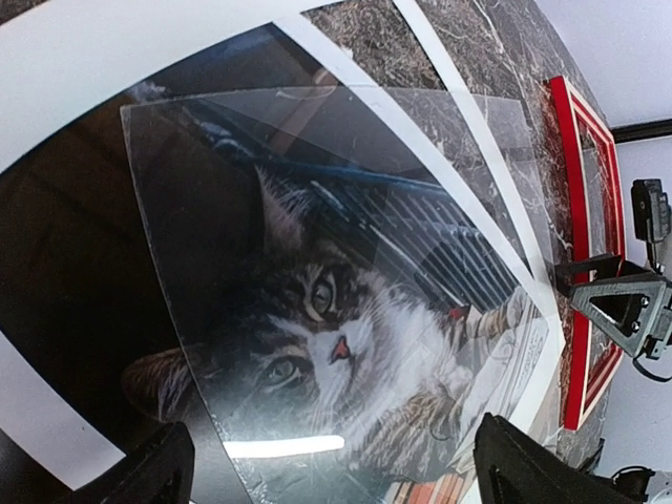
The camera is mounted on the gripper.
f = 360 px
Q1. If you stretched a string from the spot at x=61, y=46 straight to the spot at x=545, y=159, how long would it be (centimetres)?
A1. Approx. 38 centimetres.

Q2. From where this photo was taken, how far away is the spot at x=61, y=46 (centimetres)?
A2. Approx. 9 centimetres.

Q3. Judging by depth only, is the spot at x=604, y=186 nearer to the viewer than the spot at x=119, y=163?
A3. No.

